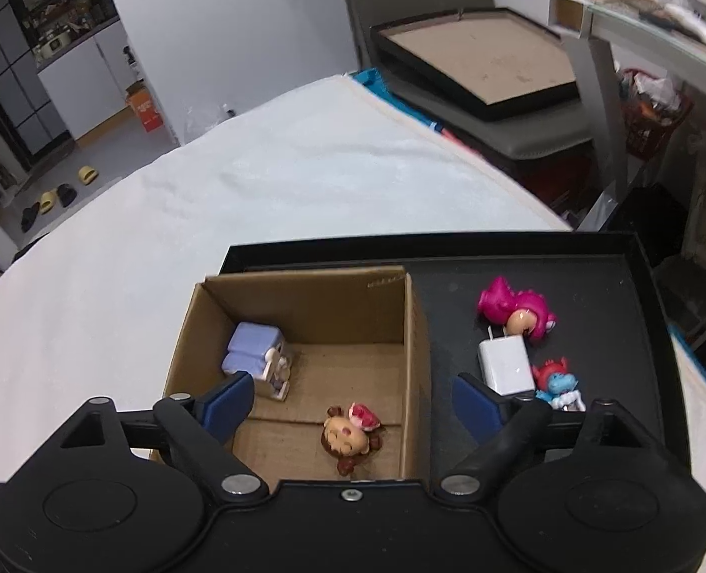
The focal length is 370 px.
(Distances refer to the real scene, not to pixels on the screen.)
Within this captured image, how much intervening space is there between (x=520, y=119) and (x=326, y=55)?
4.322 ft

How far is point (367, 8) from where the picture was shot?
2.090 feet

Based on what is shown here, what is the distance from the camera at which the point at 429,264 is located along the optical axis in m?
0.35

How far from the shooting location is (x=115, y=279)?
0.44 m

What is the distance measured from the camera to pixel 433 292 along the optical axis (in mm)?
334

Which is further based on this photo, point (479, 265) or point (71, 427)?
point (479, 265)

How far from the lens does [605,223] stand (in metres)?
0.59

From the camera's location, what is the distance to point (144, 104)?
173.2 centimetres

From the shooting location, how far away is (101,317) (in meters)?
0.41

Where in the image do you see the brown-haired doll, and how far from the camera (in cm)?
(349, 438), 24.2 cm

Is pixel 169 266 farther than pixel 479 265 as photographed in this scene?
Yes

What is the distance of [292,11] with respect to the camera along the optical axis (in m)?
1.27

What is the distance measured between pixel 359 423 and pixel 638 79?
73.5 centimetres

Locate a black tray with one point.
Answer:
(642, 278)

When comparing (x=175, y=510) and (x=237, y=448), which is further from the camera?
(x=237, y=448)

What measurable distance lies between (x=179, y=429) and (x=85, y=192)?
7.158ft

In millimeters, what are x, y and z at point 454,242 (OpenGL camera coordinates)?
(93, 41, -332)

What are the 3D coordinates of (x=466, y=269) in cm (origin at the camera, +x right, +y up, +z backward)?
(10.7, 1.6, -34.0)

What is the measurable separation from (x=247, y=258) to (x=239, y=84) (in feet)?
4.52
